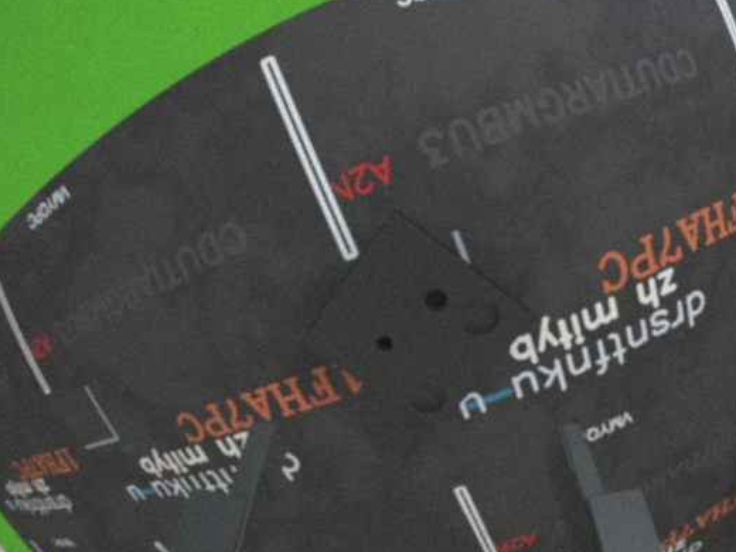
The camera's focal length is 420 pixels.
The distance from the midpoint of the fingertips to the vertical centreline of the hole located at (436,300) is 1.9 cm.
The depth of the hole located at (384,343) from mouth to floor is 2.1 cm.
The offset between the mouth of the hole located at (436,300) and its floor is 1.9 cm.
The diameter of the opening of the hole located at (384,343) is 1.1 cm.
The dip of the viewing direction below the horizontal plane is 75°.
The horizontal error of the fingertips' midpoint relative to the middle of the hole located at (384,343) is 2.7 cm.
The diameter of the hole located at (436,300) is 1.5 cm.
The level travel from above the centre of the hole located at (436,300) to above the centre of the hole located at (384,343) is 4.6 cm.
